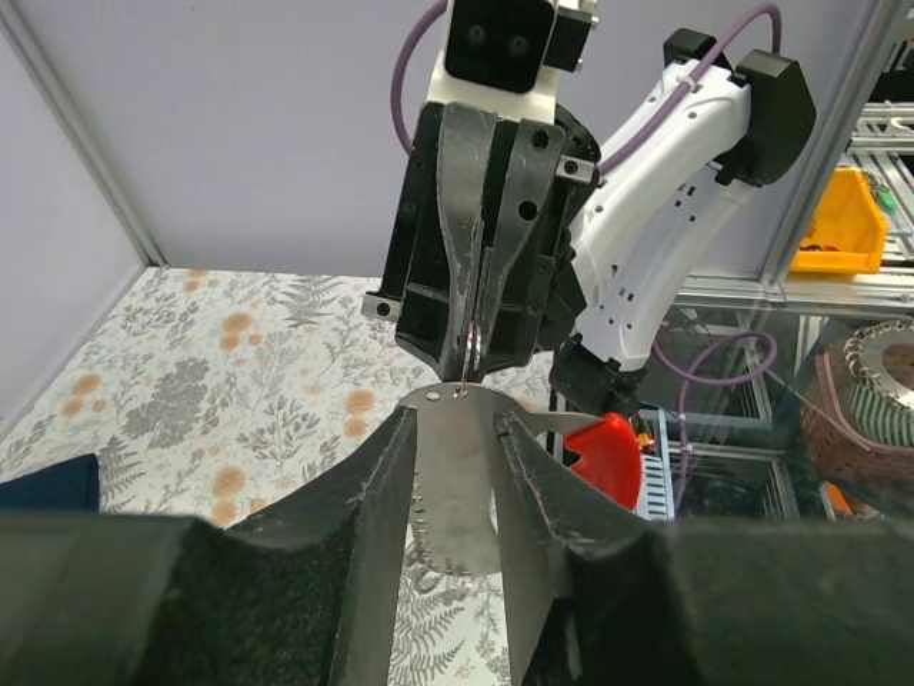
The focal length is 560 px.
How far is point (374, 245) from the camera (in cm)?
90.5
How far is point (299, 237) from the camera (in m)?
0.919
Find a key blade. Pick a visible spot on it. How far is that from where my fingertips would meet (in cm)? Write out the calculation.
Where the fingertips would meet: pixel (446, 420), depth ≈ 14.9 cm
Key blade: pixel (457, 500), depth ≈ 15.8 cm
Ahead = object depth - fingertip depth = 15.8 - 14.9 = 0.9 cm
Right of the fingertips ≈ 0.3 cm
Down from the fingertips ≈ 2.4 cm
Total distance = √(ahead² + right² + down²) = √(0.9² + 0.3² + 2.4²) = 2.6 cm
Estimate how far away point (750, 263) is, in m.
0.812
